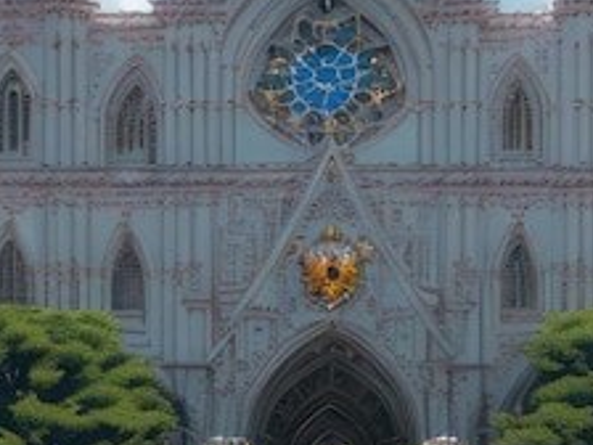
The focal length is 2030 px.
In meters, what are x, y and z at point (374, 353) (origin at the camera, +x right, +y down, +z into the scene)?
(2.85, 4.78, 74.25)

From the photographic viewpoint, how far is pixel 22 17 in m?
78.9

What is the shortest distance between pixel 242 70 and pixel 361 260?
9.81 meters

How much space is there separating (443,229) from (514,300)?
3959 mm

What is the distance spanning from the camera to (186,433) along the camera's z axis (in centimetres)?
7511

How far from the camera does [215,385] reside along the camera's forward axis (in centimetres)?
7399

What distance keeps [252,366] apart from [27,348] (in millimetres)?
9963

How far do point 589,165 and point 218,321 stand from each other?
15.2m

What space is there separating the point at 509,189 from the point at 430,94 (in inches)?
189

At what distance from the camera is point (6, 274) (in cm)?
7811

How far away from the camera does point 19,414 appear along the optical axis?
65356 millimetres

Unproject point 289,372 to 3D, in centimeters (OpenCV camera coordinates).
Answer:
(-25, 558, 7593)

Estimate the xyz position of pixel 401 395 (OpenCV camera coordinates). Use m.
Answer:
(3.83, 6.35, 74.50)

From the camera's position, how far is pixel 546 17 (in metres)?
79.0

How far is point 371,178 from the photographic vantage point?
77194 millimetres

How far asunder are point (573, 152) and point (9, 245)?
859 inches

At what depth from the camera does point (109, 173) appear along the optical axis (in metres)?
77.6

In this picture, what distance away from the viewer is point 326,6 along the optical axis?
262 feet
